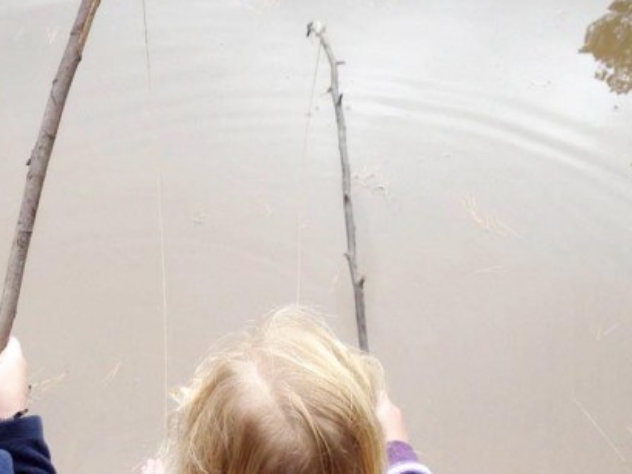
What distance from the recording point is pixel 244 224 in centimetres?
338

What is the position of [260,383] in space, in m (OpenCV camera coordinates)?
(-0.06, 0.17, 1.16)

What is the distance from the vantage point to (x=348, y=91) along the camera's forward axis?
3.88 metres

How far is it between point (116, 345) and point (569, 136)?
1819 millimetres

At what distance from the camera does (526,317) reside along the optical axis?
3.24 metres

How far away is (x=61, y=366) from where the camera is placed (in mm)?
2902

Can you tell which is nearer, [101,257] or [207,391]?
[207,391]

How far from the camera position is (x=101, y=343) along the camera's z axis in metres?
2.97

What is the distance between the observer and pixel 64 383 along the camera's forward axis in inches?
113

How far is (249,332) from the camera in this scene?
1.24m

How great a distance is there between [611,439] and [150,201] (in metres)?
1.61

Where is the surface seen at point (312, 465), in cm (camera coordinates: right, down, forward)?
(0, 26, 114)

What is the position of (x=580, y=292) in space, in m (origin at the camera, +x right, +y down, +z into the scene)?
(0.82, 0.18, 3.34)

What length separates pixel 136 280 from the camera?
3158mm

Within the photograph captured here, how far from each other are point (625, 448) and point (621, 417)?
0.35 feet

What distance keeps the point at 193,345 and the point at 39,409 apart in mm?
492

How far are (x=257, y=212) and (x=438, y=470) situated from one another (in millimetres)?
1086

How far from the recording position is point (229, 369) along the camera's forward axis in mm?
1179

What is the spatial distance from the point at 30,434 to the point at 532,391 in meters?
1.87
